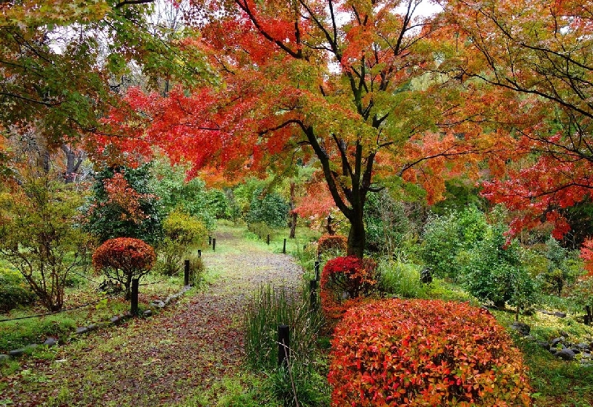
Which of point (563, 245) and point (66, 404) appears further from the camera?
point (563, 245)

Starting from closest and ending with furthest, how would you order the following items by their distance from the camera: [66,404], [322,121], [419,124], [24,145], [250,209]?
1. [66,404]
2. [322,121]
3. [419,124]
4. [24,145]
5. [250,209]

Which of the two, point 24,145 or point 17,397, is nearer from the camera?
point 17,397

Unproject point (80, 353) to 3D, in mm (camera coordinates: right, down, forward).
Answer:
(-2849, 1975, 4664)

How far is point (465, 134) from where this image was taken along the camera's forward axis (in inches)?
272

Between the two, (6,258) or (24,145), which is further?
(24,145)

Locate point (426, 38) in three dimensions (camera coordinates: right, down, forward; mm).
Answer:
(2171, -2746, 5902)

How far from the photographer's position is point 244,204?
21.9 m

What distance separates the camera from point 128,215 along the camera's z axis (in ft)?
29.3

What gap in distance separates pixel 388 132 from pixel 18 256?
6.03m

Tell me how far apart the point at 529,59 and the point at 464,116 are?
2388mm

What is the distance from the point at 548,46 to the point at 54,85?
206 inches

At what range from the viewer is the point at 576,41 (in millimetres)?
3697

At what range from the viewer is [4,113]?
434 centimetres

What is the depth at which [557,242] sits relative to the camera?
39.3 ft

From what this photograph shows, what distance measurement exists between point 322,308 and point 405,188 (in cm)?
293

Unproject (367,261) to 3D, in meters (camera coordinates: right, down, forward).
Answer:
(1.22, 1.00, 6.12)

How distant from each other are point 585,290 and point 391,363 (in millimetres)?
8616

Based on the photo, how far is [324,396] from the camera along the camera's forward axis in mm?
3568

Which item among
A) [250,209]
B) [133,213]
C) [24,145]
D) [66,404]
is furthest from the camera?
[250,209]

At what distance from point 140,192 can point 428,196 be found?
290 inches

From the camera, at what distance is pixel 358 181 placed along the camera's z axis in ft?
22.1

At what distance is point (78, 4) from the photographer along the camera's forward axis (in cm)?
219
